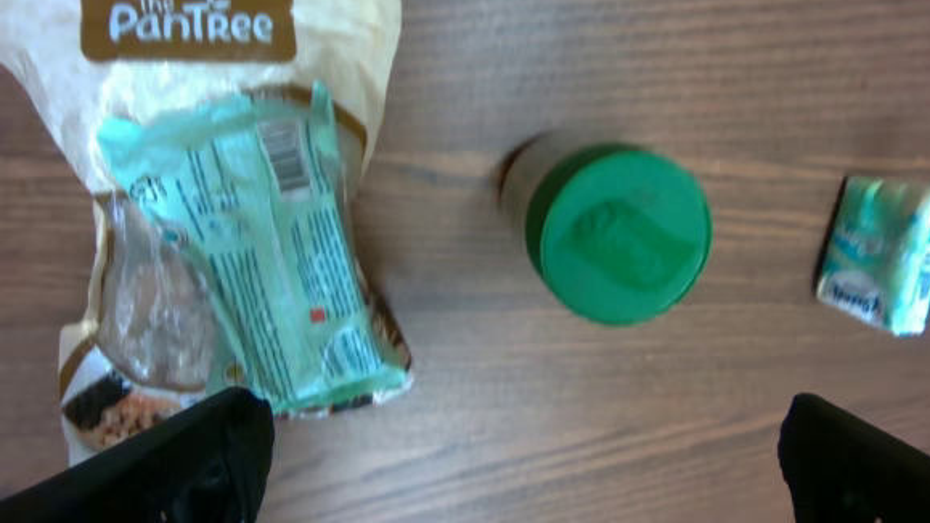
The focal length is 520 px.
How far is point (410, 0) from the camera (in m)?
0.228
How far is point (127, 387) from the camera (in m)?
0.220
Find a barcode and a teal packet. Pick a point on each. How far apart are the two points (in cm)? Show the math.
Barcode: pixel (280, 132), depth ≈ 18.2 cm
Teal packet: pixel (897, 217), depth ≈ 26.4 cm
Gap across the image ≈ 27.8 cm
Depth gap = 26.4 - 18.2 = 8.2 cm
Straight-line distance = sqrt(gap across the image^2 + depth gap^2) = sqrt(27.8^2 + 8.2^2) = 29.0 cm
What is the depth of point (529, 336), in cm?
28.4
